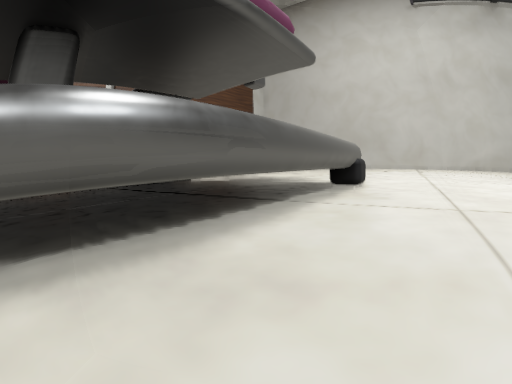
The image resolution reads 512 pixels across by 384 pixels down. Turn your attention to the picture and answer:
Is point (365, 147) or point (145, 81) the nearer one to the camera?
point (145, 81)

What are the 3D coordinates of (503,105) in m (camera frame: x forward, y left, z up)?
(1.696, -3.137, 1.096)

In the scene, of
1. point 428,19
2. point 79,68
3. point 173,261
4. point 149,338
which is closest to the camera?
point 149,338

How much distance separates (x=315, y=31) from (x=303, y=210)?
3.971 m

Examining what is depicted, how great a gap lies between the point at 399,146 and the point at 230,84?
8.631ft

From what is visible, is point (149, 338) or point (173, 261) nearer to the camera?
point (149, 338)

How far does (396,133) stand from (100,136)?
3331mm

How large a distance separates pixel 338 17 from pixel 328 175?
3.200m

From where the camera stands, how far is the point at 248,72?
886mm

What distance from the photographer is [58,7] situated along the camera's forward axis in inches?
10.98

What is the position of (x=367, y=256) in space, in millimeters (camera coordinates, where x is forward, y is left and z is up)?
(141, -73, -42)

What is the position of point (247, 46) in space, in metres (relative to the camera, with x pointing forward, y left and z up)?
(0.660, 0.027, 0.462)

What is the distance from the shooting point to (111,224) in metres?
0.253

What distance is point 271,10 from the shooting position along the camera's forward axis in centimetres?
62.7

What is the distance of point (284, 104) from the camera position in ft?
12.134

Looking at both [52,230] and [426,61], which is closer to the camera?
[52,230]

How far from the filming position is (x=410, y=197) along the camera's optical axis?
0.373 m

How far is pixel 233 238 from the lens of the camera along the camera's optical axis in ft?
0.654

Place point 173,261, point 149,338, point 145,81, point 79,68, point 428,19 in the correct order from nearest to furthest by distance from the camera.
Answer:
point 149,338, point 173,261, point 79,68, point 145,81, point 428,19

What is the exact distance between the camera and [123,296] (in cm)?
9.8

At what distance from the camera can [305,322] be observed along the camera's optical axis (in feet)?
0.267

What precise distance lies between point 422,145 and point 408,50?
134.2 cm

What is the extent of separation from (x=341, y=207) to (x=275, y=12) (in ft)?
2.321
